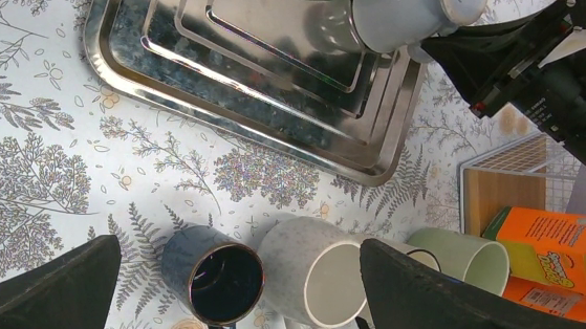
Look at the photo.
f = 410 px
Taking horizontal pixel position as a number rising toward the right, does the cream mug located at (309, 258) score lower than the dark blue mug located at (214, 273)?
Options: yes | no
=> no
For a person standing opposite the camera and facing it, which side of the cream mug located at (309, 258) is the dark blue mug located at (214, 273) on from their point of view, right or left?
Options: left | right
=> right
